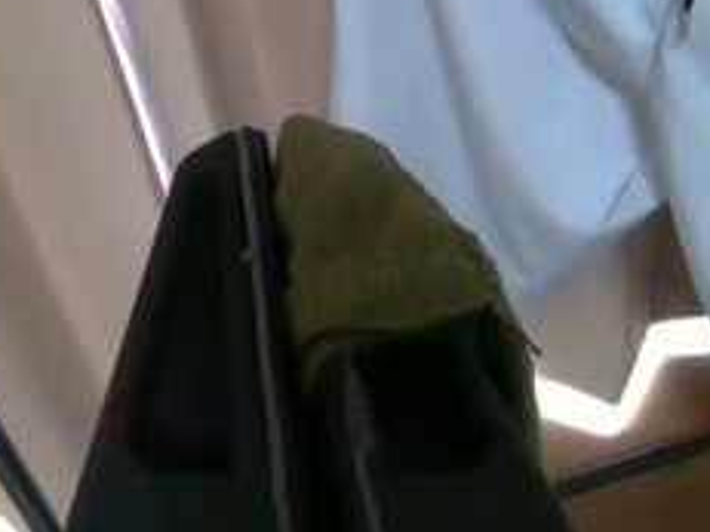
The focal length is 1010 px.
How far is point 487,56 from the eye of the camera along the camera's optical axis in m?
0.707

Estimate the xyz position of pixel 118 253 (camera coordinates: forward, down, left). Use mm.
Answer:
(868, -11, 207)

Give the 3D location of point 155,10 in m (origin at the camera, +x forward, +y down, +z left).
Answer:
(0.662, -0.171, 0.134)

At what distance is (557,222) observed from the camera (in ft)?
2.648

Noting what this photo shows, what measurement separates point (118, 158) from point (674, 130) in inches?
15.50

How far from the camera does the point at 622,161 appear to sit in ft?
2.485

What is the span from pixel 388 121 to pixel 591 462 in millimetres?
576

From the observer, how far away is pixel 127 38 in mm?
681

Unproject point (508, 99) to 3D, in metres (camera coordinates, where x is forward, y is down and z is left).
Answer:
(0.732, -0.117, -0.105)

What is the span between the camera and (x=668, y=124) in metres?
0.691

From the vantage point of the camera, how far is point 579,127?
742 mm

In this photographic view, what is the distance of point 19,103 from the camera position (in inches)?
29.36

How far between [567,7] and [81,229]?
1.428ft

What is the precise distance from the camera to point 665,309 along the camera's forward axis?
1.180 m

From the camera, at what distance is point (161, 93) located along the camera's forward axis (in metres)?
0.723
